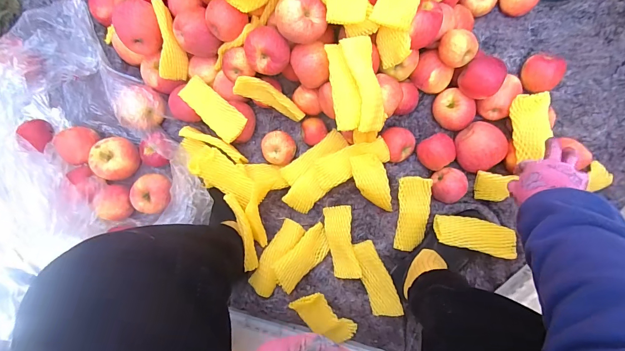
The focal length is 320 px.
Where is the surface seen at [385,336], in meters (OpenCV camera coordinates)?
(0.154, 0.340, 0.684)

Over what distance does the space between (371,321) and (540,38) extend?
0.674 metres

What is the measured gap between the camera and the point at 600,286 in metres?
0.258

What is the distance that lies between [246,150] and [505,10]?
1.956 ft

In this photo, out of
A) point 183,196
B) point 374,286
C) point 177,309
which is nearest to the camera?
point 177,309

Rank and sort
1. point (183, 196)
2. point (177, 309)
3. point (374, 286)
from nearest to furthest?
point (177, 309) → point (183, 196) → point (374, 286)

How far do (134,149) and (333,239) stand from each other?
0.475m

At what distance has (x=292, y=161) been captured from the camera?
68.8cm

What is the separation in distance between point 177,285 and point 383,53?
1.569 feet

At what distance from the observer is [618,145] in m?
0.630

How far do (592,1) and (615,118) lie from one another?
0.241m

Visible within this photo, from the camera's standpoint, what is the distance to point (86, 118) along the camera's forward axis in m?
0.724

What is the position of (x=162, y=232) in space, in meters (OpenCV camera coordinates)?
(-0.186, 0.071, 0.401)

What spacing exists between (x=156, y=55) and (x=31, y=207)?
0.368 m

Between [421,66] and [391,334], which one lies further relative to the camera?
[391,334]

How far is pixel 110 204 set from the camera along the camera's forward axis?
0.667 m

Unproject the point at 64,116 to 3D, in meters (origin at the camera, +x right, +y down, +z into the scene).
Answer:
(-0.575, -0.136, 0.751)

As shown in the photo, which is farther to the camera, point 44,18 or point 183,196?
point 44,18

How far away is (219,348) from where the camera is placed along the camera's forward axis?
39.7 centimetres

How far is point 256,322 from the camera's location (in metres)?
0.691

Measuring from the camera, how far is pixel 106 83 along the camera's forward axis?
0.648m

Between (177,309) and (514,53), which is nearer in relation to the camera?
(177,309)

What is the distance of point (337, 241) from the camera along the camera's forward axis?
2.173 ft
